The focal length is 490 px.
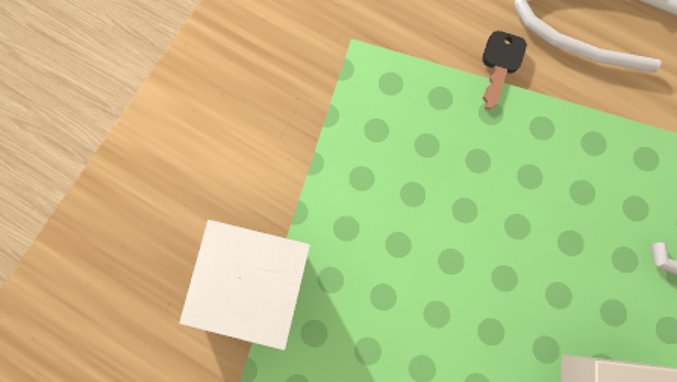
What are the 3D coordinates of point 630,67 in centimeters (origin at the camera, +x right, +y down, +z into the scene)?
(13.9, -5.9, 25.6)

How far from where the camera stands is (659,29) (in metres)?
0.269

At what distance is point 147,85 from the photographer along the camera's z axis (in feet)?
0.777

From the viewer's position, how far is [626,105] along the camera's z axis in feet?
0.844

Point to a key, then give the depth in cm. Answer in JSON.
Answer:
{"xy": [502, 62], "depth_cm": 25.0}

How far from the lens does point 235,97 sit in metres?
0.240

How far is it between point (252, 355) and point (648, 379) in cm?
15.9

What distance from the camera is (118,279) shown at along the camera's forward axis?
214 mm

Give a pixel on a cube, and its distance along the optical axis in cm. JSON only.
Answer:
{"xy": [246, 284], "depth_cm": 17.8}

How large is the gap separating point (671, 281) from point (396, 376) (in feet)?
0.436

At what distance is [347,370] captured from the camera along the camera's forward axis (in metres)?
0.213

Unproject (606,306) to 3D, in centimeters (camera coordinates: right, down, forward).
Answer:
(11.9, 5.3, 23.1)

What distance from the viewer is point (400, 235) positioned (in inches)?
9.02

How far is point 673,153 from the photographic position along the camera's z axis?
9.87 inches
